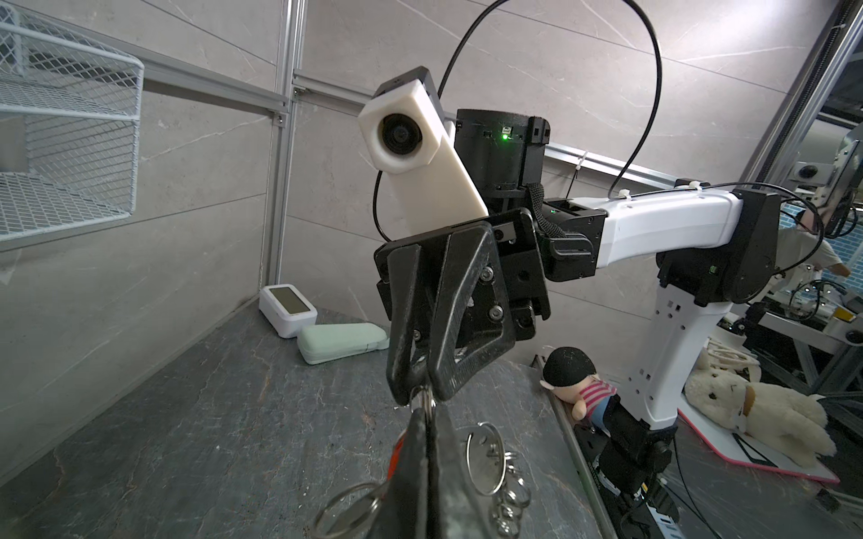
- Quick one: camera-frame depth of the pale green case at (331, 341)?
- 23.1 inches
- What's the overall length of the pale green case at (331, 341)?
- 6.8 inches
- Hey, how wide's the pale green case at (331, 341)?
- 2.5 inches
